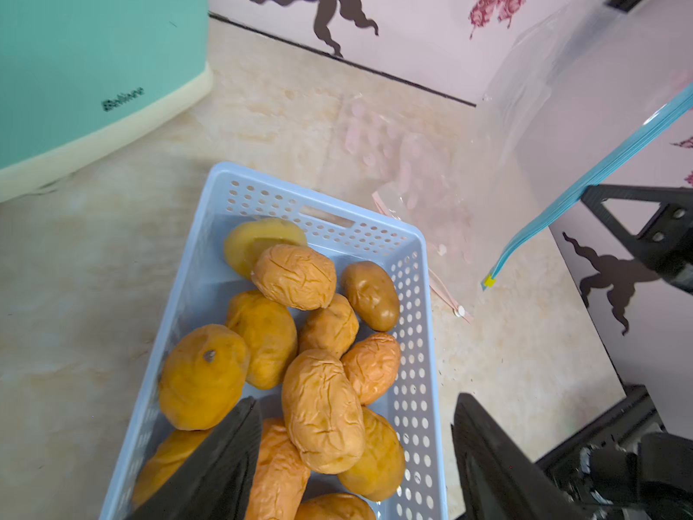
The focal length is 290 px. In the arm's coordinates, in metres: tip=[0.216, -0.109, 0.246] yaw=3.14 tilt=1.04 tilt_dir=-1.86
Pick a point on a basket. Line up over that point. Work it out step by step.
Basket: pixel (348, 233)
Where the gripper would land: (249, 418)
Offset right in the picture ≈ 0.083 m
Offset up in the picture ≈ 0.192 m
Picture right, in the arm's axes = (cos(yaw), sin(yaw)) = (cos(3.14), sin(3.14)) = (-1.000, 0.002)
Picture up, in the arm's axes = (-sin(yaw), cos(yaw)) = (-0.002, -1.000)
Move = offset right × picture right + offset up × picture up = 0.083 × (-1.000, 0.002) + 0.192 × (-0.002, -1.000) = (-0.083, -0.192) m
Target = tip + move = (0.216, -0.109) + (-0.083, -0.192) = (0.133, -0.301) m
Length of the move = √((-0.083)² + (-0.192)²) = 0.209 m
Lined up before the move (within 0.02 m)? 0.209 ≥ 0.02, so no
